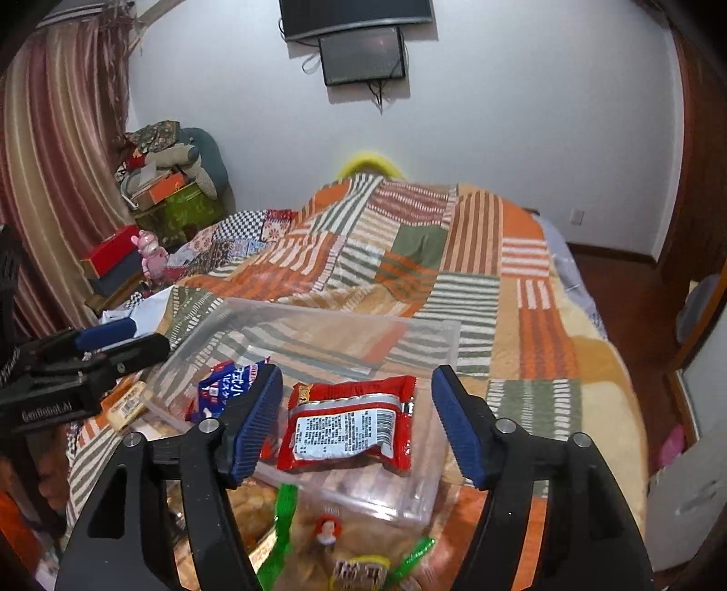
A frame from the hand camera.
Relative to the camera, the point at [223, 81] sits at a depth of 1.123 m.
The point at [248, 153] and the point at [404, 475] are 1.743 m apart.
The z-distance from the camera to the point at [516, 280] is 0.464 m.
